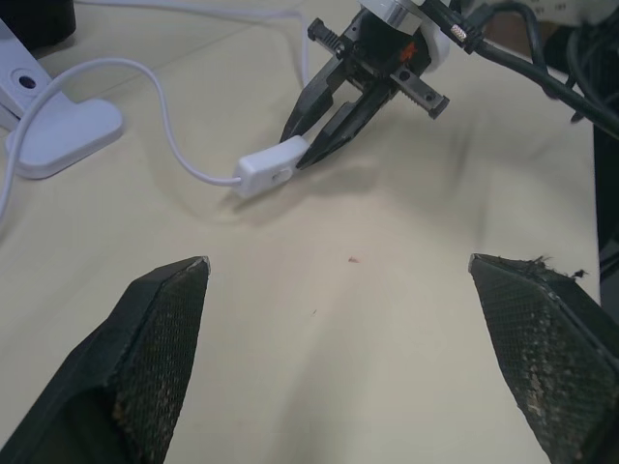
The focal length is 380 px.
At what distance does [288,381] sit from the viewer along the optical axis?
18.3 centimetres

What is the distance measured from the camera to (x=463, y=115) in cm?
36.8

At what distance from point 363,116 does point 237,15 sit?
241 mm

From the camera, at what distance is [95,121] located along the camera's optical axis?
0.845 feet

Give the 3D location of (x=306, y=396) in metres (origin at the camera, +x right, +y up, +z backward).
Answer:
(-0.002, -0.078, -0.180)

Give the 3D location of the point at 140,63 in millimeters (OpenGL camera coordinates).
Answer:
(-140, 141, -312)

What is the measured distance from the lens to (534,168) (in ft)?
1.13

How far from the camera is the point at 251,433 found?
165 mm

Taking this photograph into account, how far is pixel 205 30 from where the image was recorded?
362 millimetres

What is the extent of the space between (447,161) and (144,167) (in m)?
0.24

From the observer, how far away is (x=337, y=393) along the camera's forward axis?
0.607ft

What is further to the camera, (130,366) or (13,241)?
(13,241)

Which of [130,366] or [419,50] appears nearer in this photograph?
[130,366]

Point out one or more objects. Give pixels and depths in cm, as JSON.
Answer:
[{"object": "switch", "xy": [270, 167], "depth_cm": 22.8}]

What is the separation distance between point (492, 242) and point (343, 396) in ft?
0.54

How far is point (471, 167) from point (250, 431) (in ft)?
0.88

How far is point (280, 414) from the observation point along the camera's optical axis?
0.17 metres

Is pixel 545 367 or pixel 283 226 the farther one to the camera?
pixel 283 226
